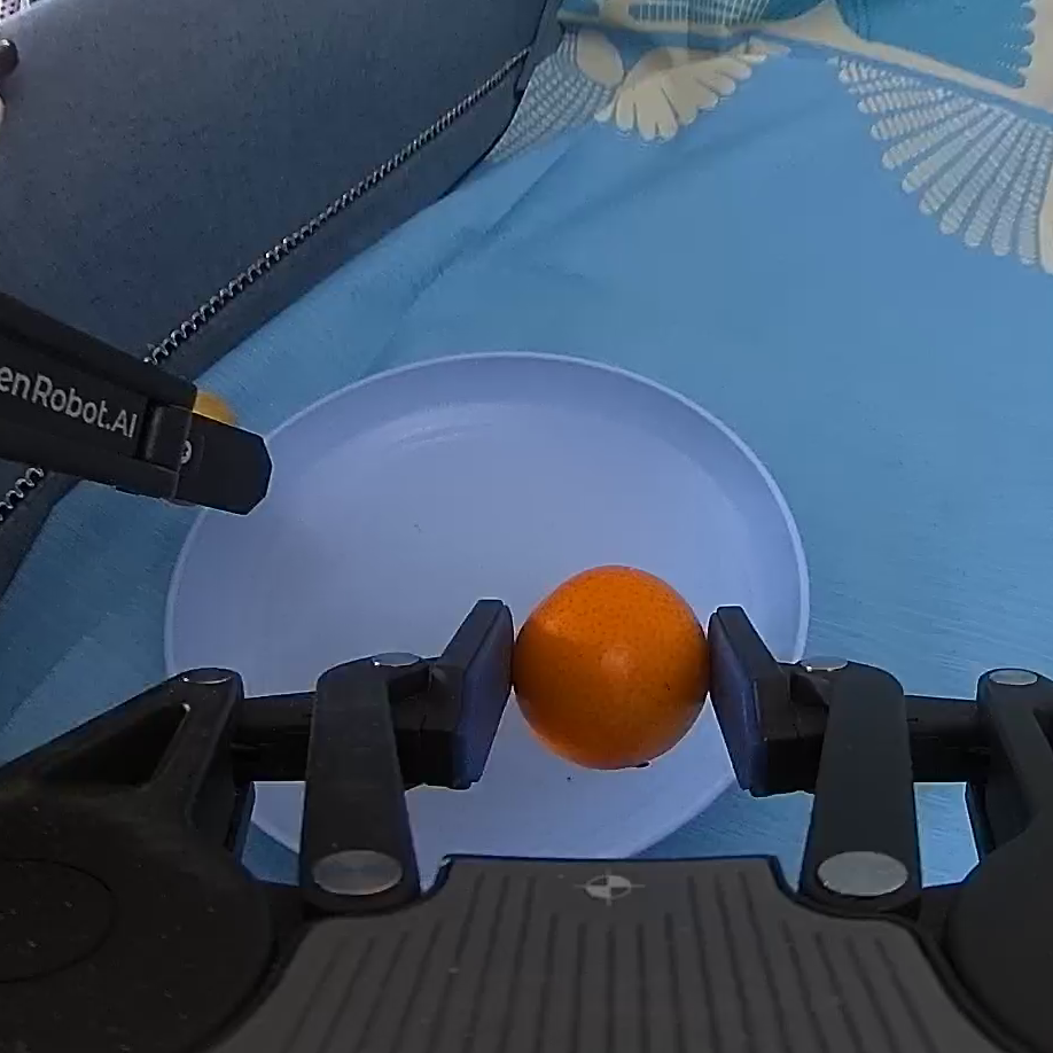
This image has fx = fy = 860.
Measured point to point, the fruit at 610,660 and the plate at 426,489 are 6.8 inches apart.
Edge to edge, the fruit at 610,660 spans 1.2 inches.
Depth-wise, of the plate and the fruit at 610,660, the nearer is the fruit.
